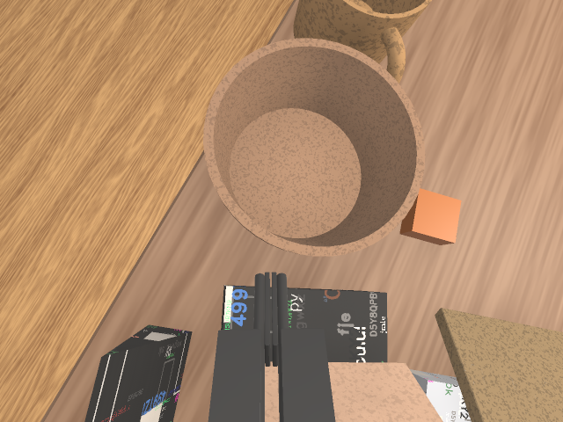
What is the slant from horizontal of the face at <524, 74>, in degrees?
0
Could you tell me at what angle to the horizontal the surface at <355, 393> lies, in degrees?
62
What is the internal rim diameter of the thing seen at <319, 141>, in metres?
0.106
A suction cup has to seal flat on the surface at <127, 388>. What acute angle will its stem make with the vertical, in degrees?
75
